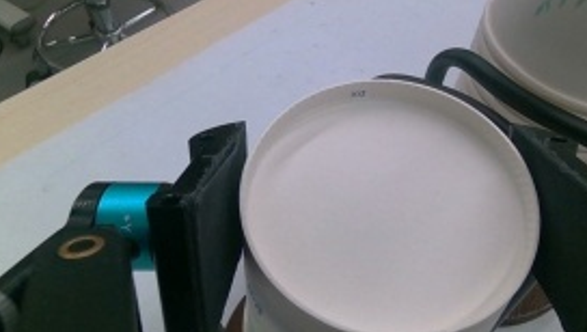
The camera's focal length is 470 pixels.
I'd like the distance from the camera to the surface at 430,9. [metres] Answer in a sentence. The surface at 430,9 has a depth from the camera of 0.358 m.
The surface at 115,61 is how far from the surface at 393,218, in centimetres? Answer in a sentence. The distance of the surface at 393,218 from the surface at 115,61 is about 32.2 cm.
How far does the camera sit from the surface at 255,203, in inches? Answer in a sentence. The surface at 255,203 is at a depth of 3.5 in.
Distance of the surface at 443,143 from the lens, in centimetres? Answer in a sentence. Along the camera's viewing axis, the surface at 443,143 is 9.4 cm out.
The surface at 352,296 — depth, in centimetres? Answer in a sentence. Seen from the camera, the surface at 352,296 lies at a depth of 7.8 cm.
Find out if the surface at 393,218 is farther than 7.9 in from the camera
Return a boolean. False
